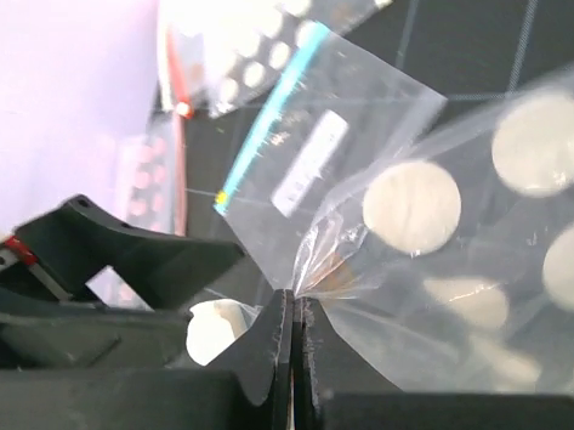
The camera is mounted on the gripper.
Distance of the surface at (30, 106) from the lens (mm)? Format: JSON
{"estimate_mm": 666}
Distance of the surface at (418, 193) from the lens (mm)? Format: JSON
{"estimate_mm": 363}
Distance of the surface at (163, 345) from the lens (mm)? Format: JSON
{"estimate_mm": 208}
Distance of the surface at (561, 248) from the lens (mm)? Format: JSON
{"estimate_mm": 286}
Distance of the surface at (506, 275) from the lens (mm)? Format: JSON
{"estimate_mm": 305}
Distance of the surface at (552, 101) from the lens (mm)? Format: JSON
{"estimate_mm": 311}
